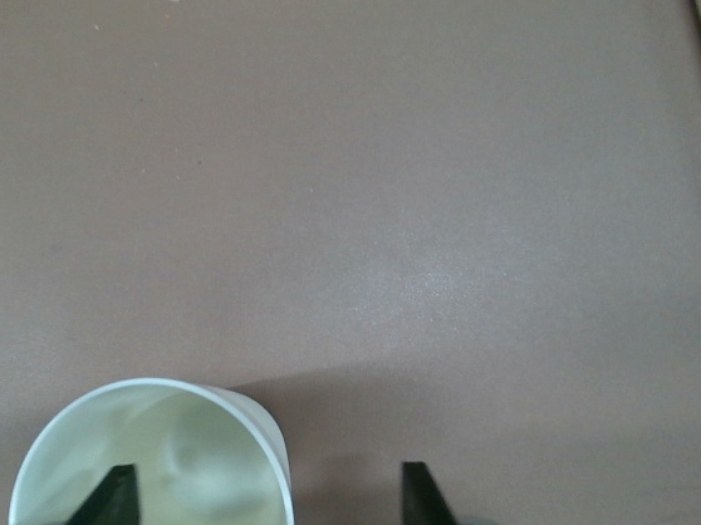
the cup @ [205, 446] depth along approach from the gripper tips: 3.8 cm
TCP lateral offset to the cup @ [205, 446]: 2.9 cm to the left
